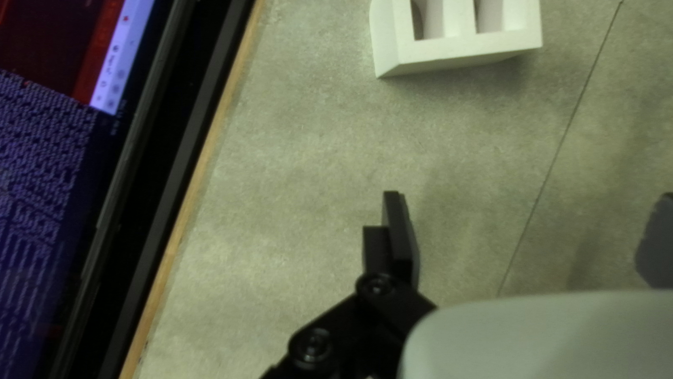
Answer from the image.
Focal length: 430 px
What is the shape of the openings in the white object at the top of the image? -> The openings are roughly rectangular.
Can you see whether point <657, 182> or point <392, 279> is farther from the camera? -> point <657, 182>
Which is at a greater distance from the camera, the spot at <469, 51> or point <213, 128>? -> point <213, 128>
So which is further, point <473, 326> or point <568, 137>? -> point <568, 137>
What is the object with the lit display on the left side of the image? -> A display screen.
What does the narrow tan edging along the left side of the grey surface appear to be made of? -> It appears to be made of wood.
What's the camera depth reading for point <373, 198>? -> ~222 millimetres
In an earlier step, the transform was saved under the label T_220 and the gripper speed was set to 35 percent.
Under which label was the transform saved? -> The transform was saved under the label T_220.
